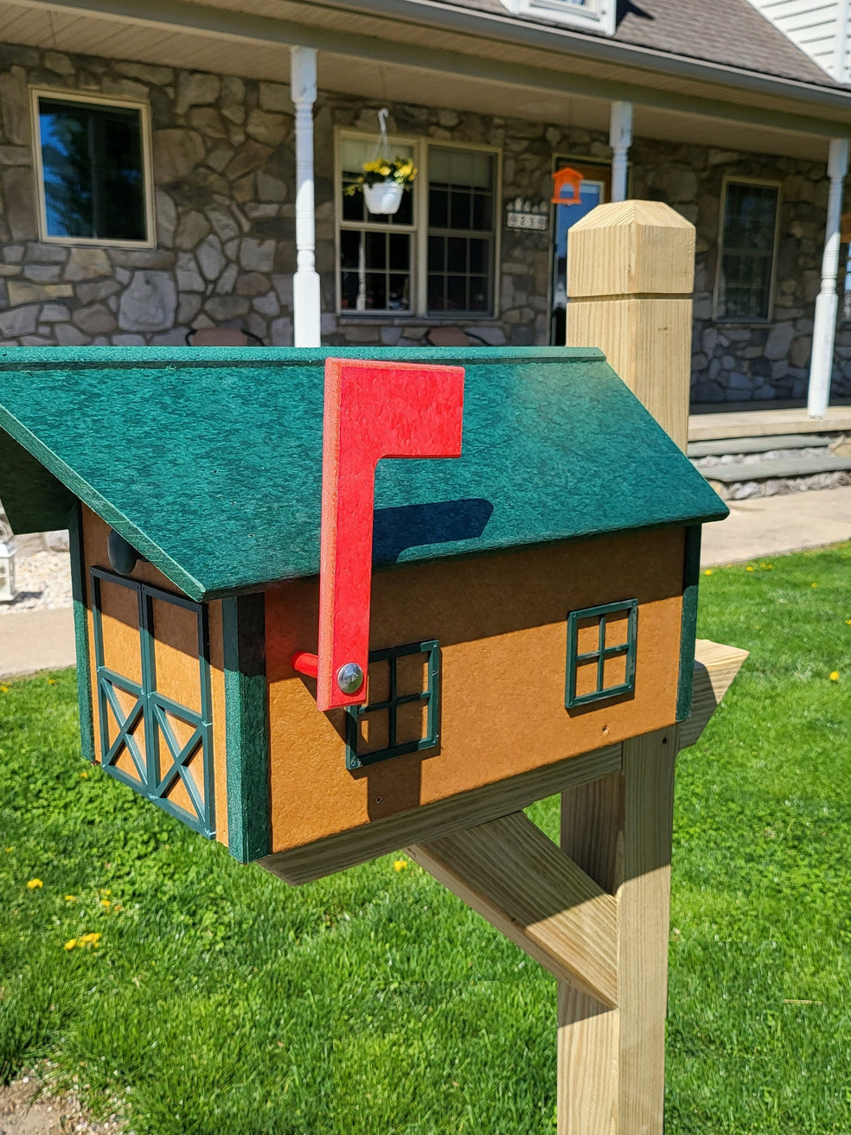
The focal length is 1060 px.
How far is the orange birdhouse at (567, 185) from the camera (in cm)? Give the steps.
Opposite edges: (567, 166), (567, 204)
Physical span ≈ 34.2 cm
Span in pixels = 204 − 166 = 38 px
Distance from the camera = focal length × physical span ÷ span in pixels = 1060 × 34.2 ÷ 38 = 954.0 cm
